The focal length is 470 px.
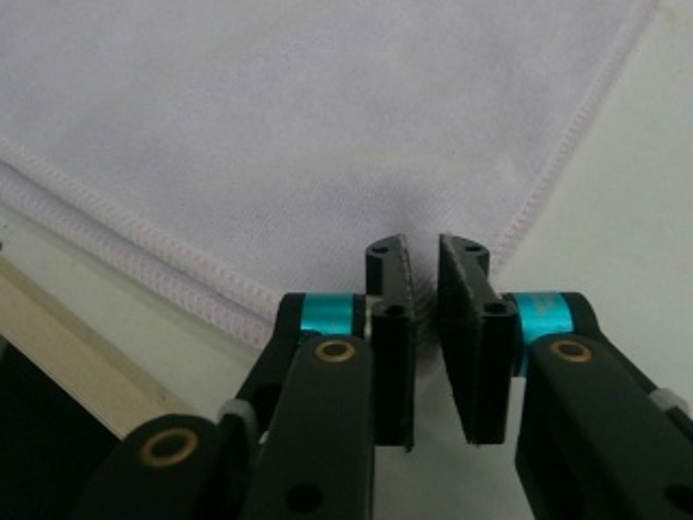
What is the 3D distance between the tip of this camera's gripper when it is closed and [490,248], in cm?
2.3

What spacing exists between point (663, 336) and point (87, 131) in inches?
6.95

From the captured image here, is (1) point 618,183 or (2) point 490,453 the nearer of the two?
(2) point 490,453

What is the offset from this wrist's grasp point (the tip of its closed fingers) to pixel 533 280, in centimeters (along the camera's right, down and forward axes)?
(3.2, -0.1, 0.4)

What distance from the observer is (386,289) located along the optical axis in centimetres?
8.0

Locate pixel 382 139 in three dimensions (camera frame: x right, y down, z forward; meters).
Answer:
(0.011, -0.037, 0.144)

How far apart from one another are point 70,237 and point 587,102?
159mm

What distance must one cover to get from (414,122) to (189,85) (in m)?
0.078

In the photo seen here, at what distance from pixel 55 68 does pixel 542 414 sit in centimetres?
19.3

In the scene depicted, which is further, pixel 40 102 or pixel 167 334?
pixel 40 102

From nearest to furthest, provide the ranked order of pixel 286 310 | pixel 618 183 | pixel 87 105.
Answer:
pixel 286 310
pixel 618 183
pixel 87 105

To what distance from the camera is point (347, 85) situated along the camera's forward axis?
15.7 centimetres

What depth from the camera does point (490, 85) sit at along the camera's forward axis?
149mm

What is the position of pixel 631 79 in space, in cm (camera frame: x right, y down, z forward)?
(9.2, -5.8, 14.6)

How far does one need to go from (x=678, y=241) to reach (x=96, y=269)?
155 mm

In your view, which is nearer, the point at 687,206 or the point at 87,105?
the point at 687,206

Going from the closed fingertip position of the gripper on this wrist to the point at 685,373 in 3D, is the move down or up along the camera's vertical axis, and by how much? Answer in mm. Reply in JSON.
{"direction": "down", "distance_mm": 19}

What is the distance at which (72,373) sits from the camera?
0.389 ft

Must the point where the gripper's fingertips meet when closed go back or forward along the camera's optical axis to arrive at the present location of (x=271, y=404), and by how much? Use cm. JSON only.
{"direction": "back", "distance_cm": 4.2}

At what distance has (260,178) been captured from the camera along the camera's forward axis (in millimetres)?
136

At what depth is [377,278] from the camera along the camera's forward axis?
9.2cm

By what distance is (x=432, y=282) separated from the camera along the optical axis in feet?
0.336

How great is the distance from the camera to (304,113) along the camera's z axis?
0.152 meters

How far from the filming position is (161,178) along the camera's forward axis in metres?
0.144

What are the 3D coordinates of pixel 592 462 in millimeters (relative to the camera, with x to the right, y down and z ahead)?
(27, 22, 49)

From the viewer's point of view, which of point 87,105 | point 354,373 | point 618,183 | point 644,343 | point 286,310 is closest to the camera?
point 354,373
